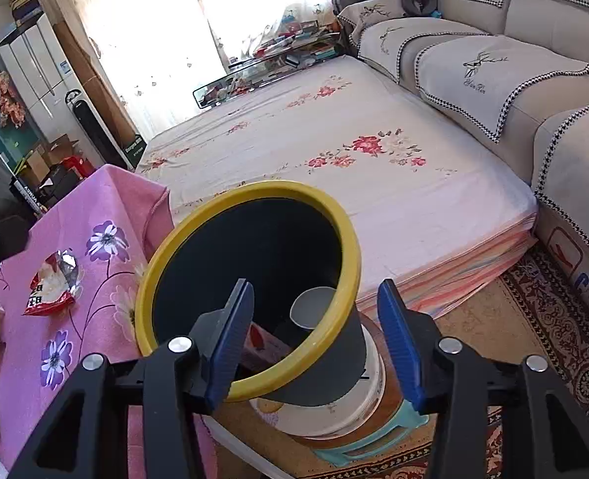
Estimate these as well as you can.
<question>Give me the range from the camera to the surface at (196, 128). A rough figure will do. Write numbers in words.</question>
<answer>one hundred ninety-nine centimetres</answer>
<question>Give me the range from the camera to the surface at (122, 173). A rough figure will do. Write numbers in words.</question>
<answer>forty-four centimetres</answer>
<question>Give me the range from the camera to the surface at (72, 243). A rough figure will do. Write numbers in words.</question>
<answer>thirty-three centimetres</answer>
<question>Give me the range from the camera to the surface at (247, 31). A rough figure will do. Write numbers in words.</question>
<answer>two hundred sixteen centimetres</answer>
